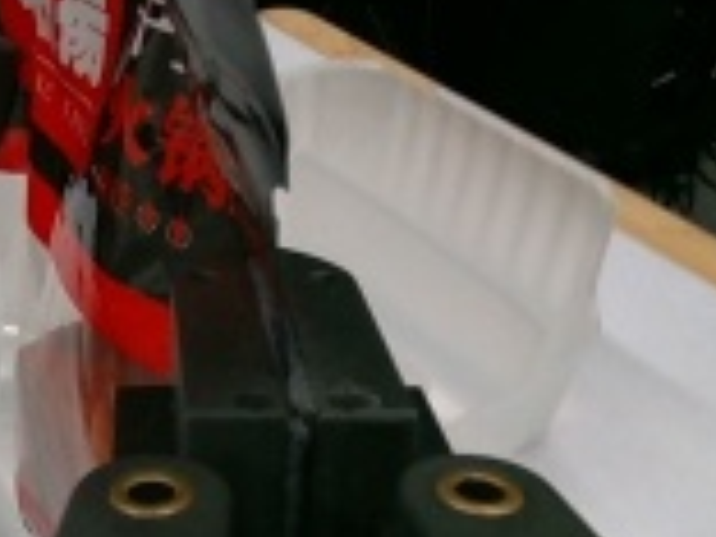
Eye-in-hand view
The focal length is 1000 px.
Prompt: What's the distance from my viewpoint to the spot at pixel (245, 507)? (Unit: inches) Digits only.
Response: 3.1

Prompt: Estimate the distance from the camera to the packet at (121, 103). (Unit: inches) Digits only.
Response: 3.9

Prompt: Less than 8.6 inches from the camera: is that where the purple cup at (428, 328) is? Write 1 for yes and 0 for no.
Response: Not in frame.

